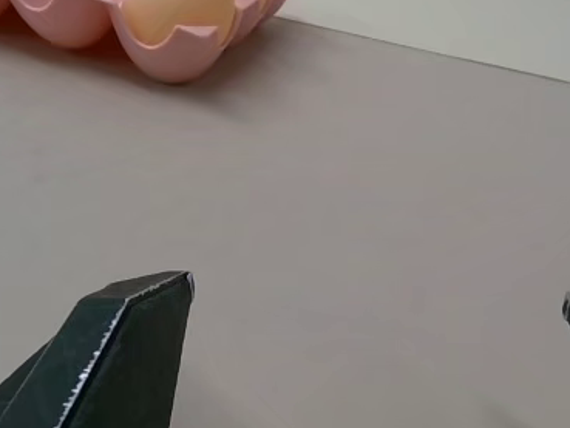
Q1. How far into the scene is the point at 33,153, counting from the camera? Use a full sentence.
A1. From the viewpoint of this photo, the point at 33,153 is 19.3 centimetres away.

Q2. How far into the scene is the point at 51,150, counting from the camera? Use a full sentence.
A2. From the viewpoint of this photo, the point at 51,150 is 19.5 centimetres away.

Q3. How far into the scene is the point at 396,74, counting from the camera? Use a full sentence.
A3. From the viewpoint of this photo, the point at 396,74 is 28.9 centimetres away.

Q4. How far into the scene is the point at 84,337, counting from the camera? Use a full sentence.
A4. From the viewpoint of this photo, the point at 84,337 is 6.8 centimetres away.

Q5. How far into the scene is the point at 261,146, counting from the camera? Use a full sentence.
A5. From the viewpoint of this photo, the point at 261,146 is 21.4 centimetres away.

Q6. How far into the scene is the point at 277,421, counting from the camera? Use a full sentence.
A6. From the viewpoint of this photo, the point at 277,421 is 11.3 centimetres away.

